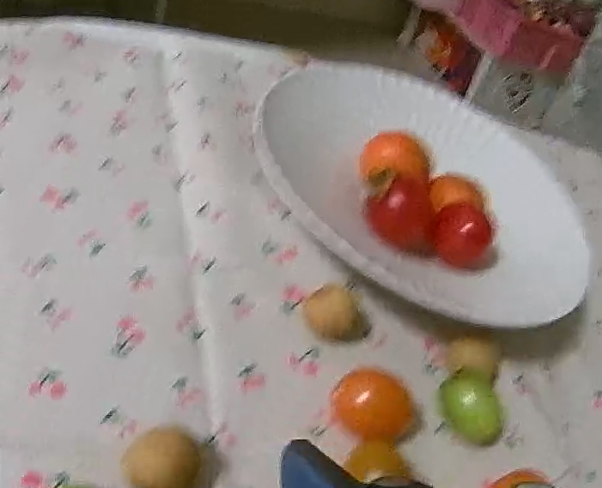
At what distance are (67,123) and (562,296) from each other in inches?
11.28

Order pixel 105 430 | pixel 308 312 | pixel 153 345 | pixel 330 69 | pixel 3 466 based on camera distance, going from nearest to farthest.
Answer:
pixel 3 466
pixel 105 430
pixel 153 345
pixel 308 312
pixel 330 69

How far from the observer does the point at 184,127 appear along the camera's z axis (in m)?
0.370

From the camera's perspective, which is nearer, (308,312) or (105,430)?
(105,430)

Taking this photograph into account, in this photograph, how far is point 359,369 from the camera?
0.857 feet

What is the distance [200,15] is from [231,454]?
1.166m

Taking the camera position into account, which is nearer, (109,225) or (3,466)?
(3,466)

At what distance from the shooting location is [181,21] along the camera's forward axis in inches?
47.30

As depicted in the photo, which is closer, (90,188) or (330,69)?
(90,188)

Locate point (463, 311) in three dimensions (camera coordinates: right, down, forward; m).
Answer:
(0.074, 0.029, 0.282)

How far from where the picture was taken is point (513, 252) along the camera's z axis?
36.1 cm

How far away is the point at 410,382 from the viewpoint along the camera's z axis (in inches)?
11.51

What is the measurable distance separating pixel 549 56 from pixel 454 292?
1110 mm

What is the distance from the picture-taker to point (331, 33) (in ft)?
4.583

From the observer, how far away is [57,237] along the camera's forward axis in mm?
279

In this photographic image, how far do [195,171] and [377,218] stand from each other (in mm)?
101

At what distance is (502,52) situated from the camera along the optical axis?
3.958 feet

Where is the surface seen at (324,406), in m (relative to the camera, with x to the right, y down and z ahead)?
(0.011, 0.068, 0.266)

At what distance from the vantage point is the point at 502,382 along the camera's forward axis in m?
0.312

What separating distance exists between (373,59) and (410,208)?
111.4 cm

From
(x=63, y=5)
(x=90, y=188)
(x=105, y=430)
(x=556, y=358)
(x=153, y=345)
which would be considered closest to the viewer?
(x=105, y=430)

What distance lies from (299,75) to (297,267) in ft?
0.407

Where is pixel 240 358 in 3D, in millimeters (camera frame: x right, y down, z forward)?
(-25, 49, 267)
